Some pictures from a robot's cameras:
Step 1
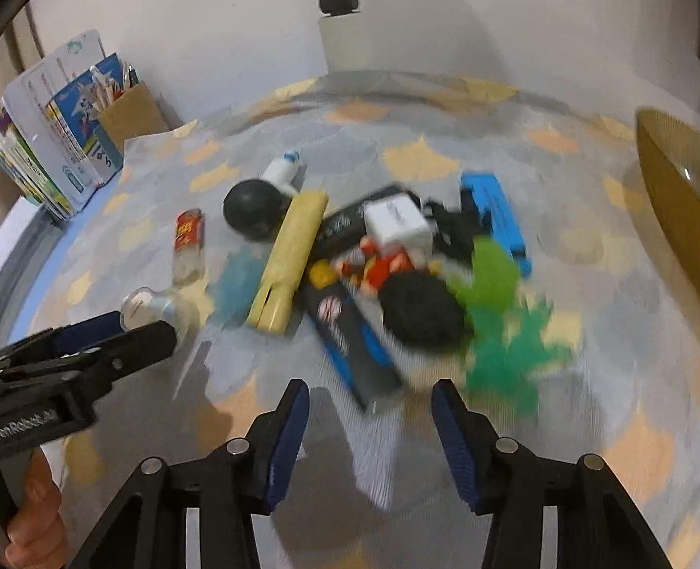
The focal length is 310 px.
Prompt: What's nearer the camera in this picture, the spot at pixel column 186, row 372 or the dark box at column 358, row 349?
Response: The dark box at column 358, row 349

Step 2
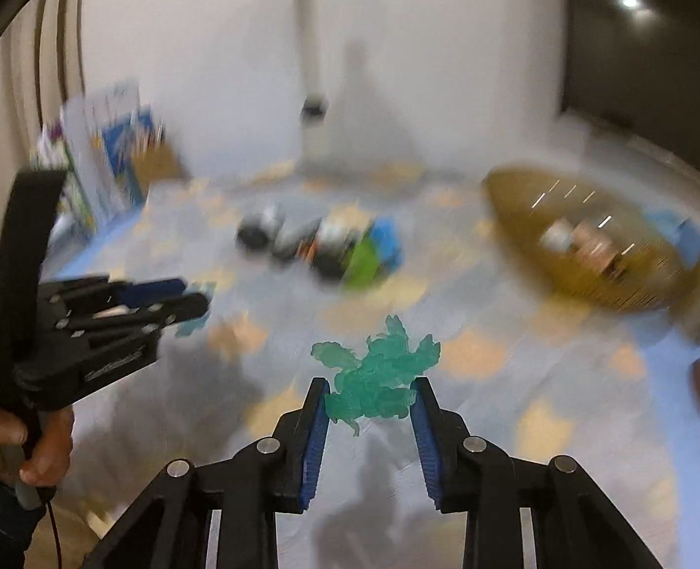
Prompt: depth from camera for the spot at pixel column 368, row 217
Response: 379 mm

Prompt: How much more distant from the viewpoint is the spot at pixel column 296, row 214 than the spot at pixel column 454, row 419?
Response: 297 mm

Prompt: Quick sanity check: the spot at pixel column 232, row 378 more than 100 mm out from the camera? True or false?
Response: True

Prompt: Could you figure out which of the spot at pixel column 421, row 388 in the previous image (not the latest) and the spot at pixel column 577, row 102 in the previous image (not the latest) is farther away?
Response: The spot at pixel column 577, row 102 in the previous image (not the latest)

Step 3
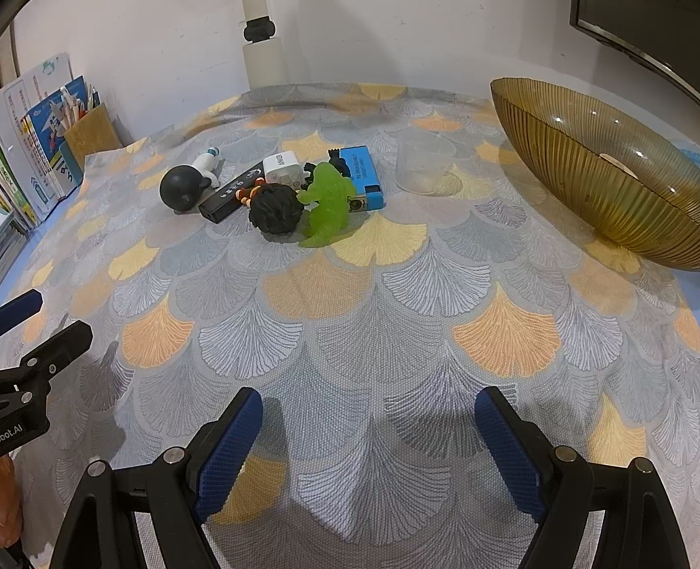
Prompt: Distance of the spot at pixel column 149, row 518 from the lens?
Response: 81 mm

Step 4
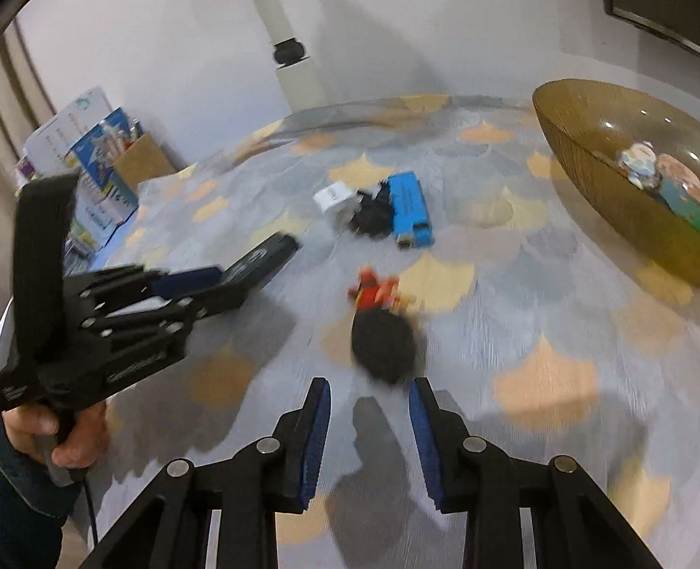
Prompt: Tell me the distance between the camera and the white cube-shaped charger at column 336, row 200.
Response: 213 mm

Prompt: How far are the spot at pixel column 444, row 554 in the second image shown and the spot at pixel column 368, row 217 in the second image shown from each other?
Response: 354 mm

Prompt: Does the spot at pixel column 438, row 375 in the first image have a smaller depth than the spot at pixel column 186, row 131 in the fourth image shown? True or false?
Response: True

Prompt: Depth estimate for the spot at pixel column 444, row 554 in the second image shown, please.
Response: 107 mm

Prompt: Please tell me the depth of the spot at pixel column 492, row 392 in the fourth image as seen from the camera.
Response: 125 mm

